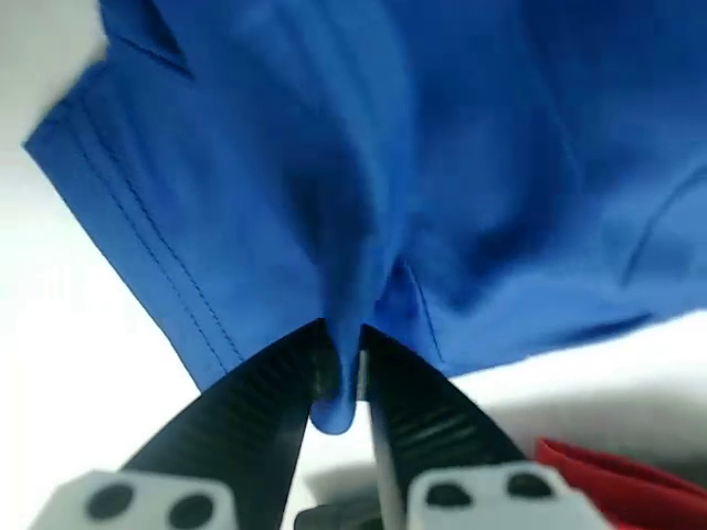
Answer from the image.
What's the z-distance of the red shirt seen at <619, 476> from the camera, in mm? The camera is 139mm from the red shirt seen at <619, 476>.
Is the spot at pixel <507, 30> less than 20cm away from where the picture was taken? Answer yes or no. yes
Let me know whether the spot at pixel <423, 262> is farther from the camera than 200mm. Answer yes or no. no
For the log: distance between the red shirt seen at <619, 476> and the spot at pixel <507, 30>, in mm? Estimated: 120mm.
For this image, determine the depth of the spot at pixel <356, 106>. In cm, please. Approximately 11.3cm.
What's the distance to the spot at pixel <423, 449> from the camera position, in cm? It's roughly 8.7cm from the lens.
